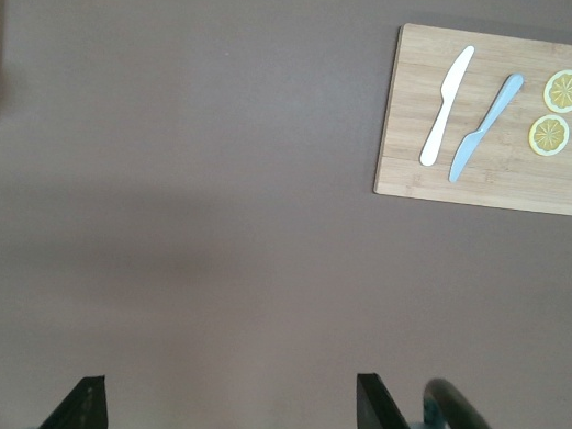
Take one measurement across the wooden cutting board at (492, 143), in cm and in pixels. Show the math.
True size ≈ 24.2 cm
Opposite edges: (484, 206), (506, 37)
Apparent size = √((506 − 484)² + (206 − 37)²) = 170 px
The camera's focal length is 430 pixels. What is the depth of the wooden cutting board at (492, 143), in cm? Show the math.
Distance = focal length × true size / apparent size = 430 × 24.2 / 170 = 61.2 cm
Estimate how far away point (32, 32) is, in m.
0.58
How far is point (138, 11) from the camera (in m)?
0.58
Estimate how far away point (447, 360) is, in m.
0.71
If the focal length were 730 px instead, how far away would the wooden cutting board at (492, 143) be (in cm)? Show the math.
Distance = focal length × true size / apparent size = 730 × 24.2 / 170 = 103.9 cm
